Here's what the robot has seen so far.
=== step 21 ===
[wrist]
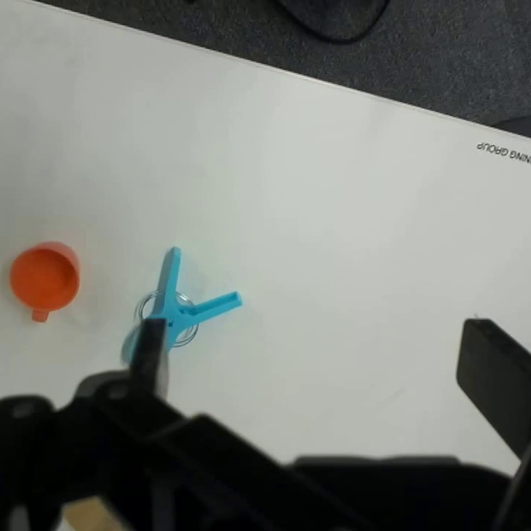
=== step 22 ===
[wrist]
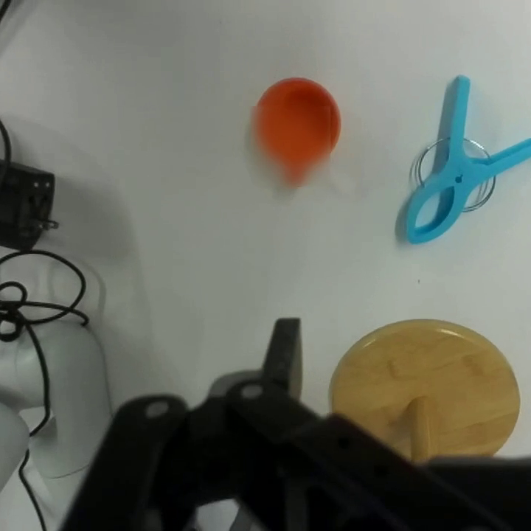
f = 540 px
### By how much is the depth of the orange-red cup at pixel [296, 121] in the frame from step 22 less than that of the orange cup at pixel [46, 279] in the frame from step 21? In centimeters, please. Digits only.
9.6

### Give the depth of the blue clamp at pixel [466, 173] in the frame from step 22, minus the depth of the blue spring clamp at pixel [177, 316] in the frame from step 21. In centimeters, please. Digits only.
-11.6

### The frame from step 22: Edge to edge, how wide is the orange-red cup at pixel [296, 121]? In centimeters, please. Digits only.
5.9

